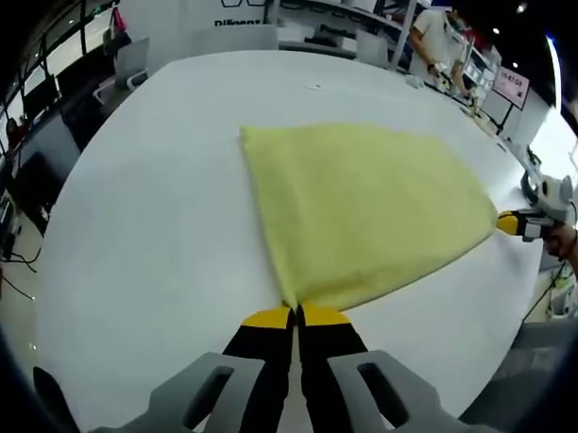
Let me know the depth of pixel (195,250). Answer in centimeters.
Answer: 13.9
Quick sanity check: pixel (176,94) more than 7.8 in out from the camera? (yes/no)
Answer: yes
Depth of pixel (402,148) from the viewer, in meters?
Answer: 0.251
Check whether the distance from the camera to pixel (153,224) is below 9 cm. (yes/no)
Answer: no
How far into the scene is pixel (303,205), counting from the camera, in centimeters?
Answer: 16.9
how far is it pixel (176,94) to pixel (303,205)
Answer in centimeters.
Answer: 37.8
